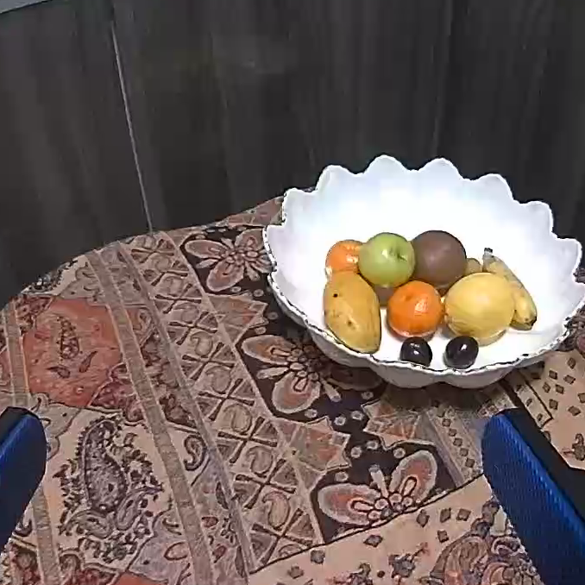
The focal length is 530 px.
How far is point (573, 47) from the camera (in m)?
0.47
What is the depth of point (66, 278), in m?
0.52
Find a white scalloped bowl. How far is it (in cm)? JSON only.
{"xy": [387, 198], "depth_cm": 53.7}
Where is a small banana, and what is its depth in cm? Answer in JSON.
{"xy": [526, 311], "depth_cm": 40.9}
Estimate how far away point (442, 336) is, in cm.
43.0
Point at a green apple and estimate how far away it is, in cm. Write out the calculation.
Location: (387, 256)
Edges: (360, 256), (414, 263)
Size in pixels = sqrt((414 - 360)**2 + (263 - 256)**2) = 54 px
True size ~ 4.6 cm
Distance = focal length * true size / size in pixels = 530 * 4.6 / 54 = 45.1 cm
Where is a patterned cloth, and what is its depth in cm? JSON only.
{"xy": [262, 575], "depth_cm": 29.0}
